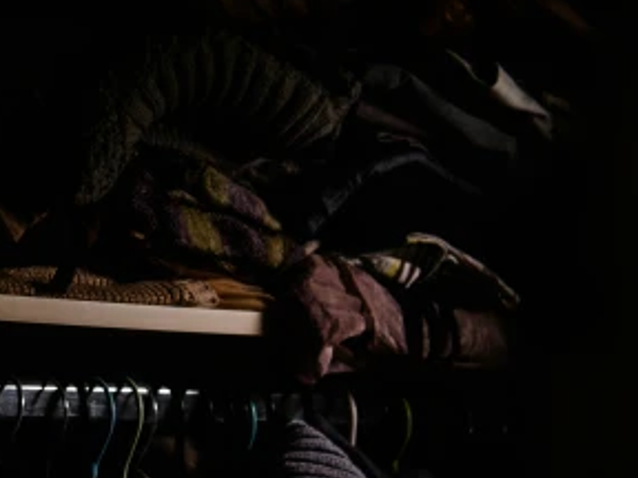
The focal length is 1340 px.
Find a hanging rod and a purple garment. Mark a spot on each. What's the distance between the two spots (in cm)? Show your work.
Hanging rod: pixel (38, 401), depth ≈ 105.7 cm
Purple garment: pixel (373, 324), depth ≈ 110.3 cm
Difference across the image ≈ 27.8 cm
Depth difference = 110.3 - 105.7 = 4.6 cm
Distance = √(difference across the image² + depth difference²) = √(27.8² + 4.6²) = 28.2 cm
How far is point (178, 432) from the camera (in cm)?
113.4
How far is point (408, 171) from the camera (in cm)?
119.0
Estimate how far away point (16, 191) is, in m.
1.018
